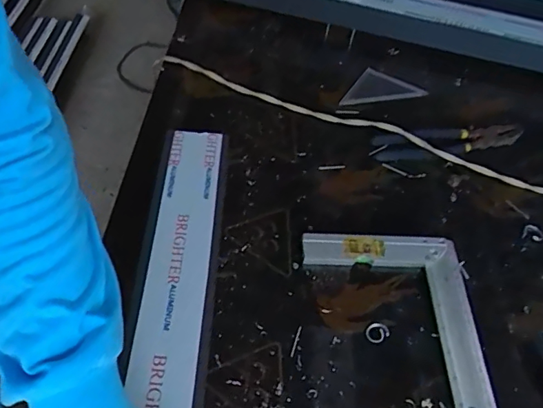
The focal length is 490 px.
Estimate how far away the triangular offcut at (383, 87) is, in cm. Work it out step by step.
Opposite edges: (338, 102), (427, 92)
Real size across the line of sight ≈ 13.3 cm
Size in pixels = √((427 - 338)² + (102 - 92)²) = 90 px
Distance from the camera = focal length × real size / size in pixels = 490 × 13.3 / 90 = 72.4 cm
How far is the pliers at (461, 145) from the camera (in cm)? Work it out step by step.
Opposite edges: (374, 150), (523, 132)
Real size across the line of sight ≈ 20.1 cm
Size in pixels = √((523 - 374)² + (150 - 132)²) = 150 px
Distance from the camera = focal length × real size / size in pixels = 490 × 20.1 / 150 = 65.7 cm
